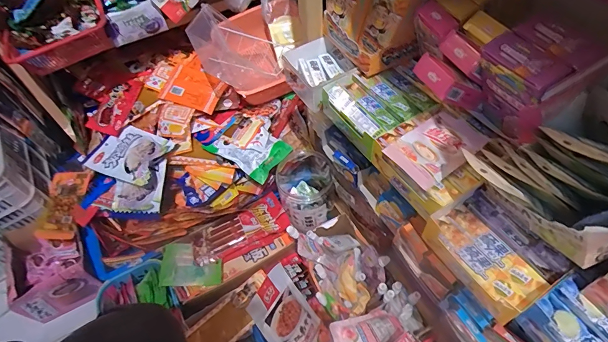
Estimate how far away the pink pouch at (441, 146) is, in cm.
47.9
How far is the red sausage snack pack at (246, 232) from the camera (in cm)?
85.8
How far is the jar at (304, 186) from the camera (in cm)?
85.6
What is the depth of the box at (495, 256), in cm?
42.6
